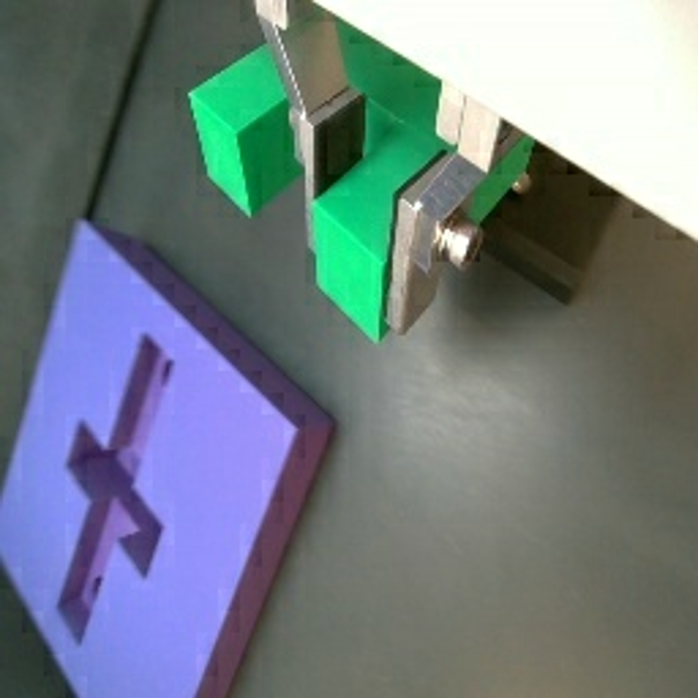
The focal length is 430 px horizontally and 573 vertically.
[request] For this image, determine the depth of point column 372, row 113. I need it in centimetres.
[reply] 17.4 centimetres from the camera.
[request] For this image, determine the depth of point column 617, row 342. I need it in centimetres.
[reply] 22.5 centimetres from the camera.
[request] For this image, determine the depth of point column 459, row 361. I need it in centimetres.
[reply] 25.9 centimetres from the camera.
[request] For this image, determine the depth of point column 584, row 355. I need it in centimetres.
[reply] 23.1 centimetres from the camera.
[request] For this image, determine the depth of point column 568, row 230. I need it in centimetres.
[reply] 23.0 centimetres from the camera.
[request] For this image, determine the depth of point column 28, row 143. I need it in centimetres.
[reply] 37.5 centimetres from the camera.
